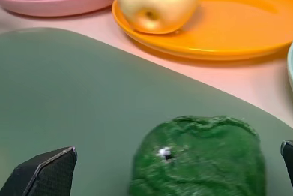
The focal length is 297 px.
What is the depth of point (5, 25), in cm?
31.0
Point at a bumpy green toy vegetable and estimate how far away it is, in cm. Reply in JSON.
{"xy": [198, 188], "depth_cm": 9.8}
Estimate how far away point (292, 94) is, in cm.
20.7
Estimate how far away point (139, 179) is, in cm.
11.0
